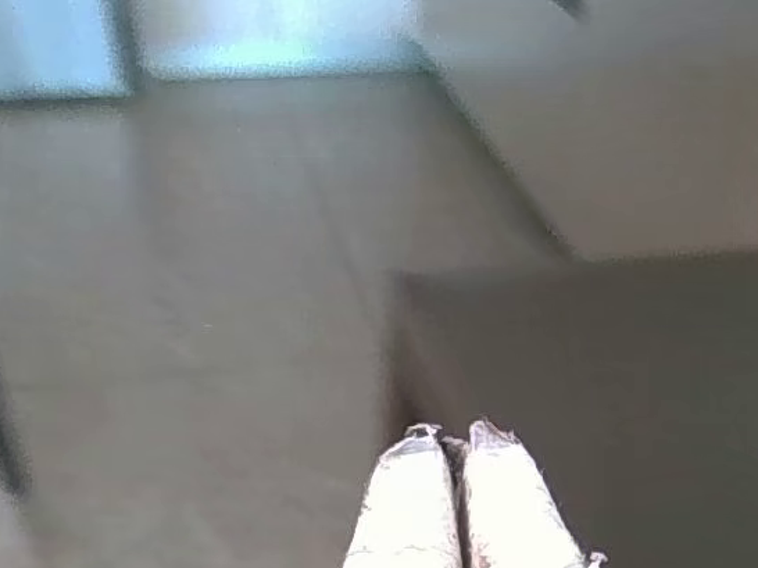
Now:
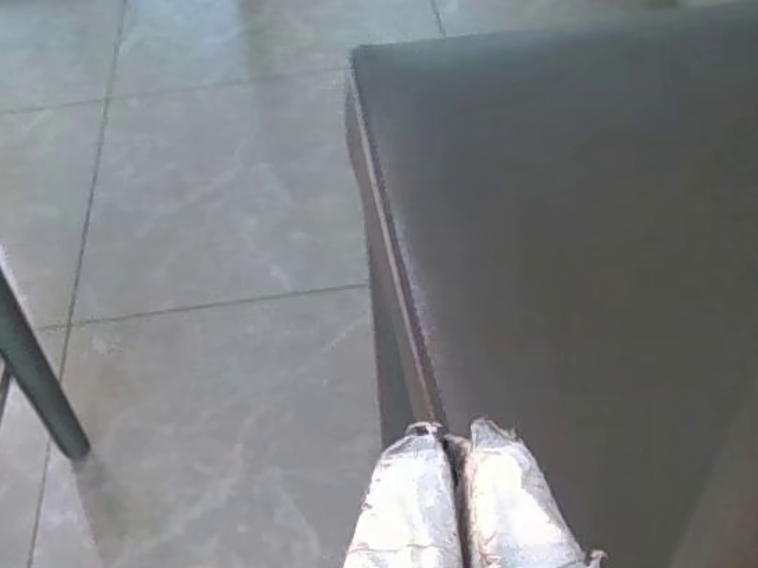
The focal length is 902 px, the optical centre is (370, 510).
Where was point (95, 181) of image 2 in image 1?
[16, 273]
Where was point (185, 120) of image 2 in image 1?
[96, 227]
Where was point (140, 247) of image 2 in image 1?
[63, 328]
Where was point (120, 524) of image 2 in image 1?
[59, 545]
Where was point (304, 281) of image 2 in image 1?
[209, 359]
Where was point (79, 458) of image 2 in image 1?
[20, 495]
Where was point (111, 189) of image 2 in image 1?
[32, 280]
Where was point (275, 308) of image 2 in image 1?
[185, 380]
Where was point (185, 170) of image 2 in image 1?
[98, 267]
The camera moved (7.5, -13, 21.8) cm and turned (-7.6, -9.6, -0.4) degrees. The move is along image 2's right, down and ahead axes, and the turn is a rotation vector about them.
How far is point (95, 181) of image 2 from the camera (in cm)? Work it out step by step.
Same point in image 1: (16, 273)
Lens distortion: small
Without the rotation = (16, 273) rotated by (7.6, 9.6, 0.4) degrees = (172, 153)
Disparity in x = 172 - 95 = 77 px
Pixels from centre = 172 - 370 = -198 px
Depth = (focal length · move right - pixels from centre · move ahead) / disparity = (902 · 7.5 - (-198) · 21.8) / 77 = (6765 - (-4316.4)) / 77 = 11081.4 / 77 = 143.9 cm
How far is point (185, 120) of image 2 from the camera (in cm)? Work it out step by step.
Same point in image 1: (96, 227)
Lens distortion: small
Without the rotation = (96, 227) rotated by (7.6, 9.6, 0.4) degrees = (247, 101)
Disparity in x = 247 - 185 = 62 px
Pixels from centre = 247 - 370 = -123 px
Depth = (focal length · move right - pixels from centre · move ahead) / disparity = (902 · 7.5 - (-123) · 21.8) / 62 = (6765 - (-2681.4)) / 62 = 9446.4 / 62 = 152.4 cm
